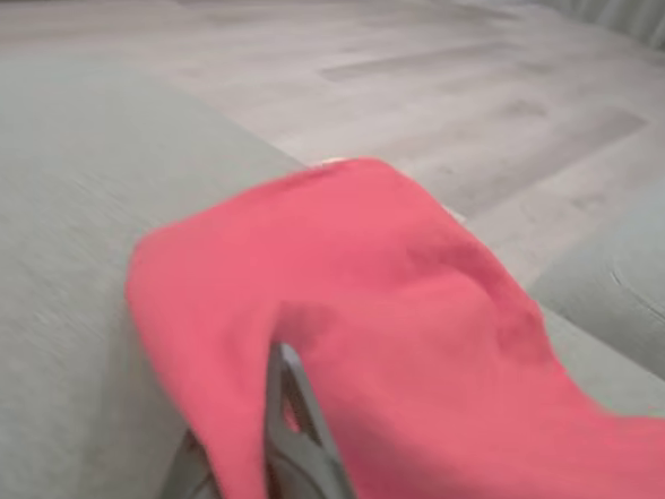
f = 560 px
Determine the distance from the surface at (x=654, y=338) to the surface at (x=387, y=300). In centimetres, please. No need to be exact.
31 centimetres
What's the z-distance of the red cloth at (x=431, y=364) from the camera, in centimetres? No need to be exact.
17 centimetres
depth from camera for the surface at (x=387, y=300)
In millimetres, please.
186 millimetres
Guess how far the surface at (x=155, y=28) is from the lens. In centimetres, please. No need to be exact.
174 centimetres
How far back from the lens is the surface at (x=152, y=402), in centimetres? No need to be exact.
18 centimetres
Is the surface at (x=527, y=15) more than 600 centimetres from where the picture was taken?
nope
